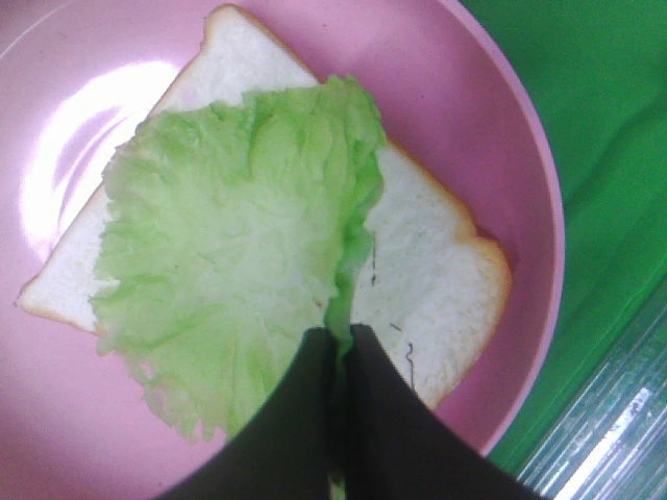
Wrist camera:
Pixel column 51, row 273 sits 147mm from the camera.
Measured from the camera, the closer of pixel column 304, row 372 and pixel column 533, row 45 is pixel column 304, row 372.
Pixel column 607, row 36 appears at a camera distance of 180mm.
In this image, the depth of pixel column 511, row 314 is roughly 173mm.
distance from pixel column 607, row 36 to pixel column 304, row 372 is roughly 160mm
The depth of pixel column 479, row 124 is 157mm.
